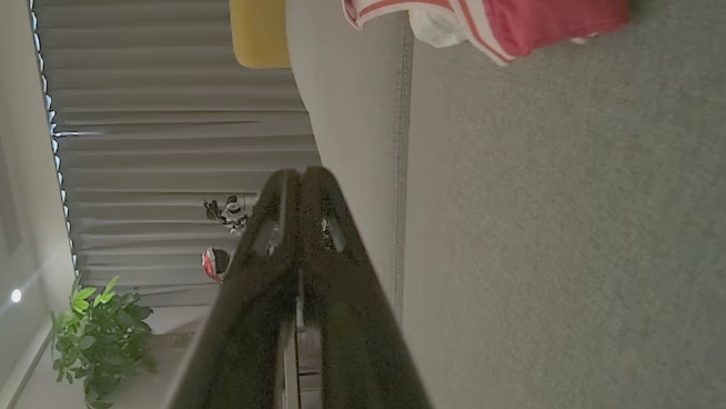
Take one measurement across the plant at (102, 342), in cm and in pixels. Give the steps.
Physical size ≈ 62.1 cm
Edge pixels: (70, 300), (129, 376)
Apparent size = √((129 − 70)² + (376 − 300)²) = 96 px
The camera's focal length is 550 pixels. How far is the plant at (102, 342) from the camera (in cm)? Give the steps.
Distance from the camera = focal length × physical size / apparent size = 550 × 62.1 / 96 = 355.8 cm
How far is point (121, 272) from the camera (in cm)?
437.1
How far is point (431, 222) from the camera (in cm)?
37.4
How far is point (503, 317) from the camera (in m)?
0.260
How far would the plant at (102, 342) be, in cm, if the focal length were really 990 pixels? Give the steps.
Distance from the camera = focal length × physical size / apparent size = 990 × 62.1 / 96 = 640.4 cm
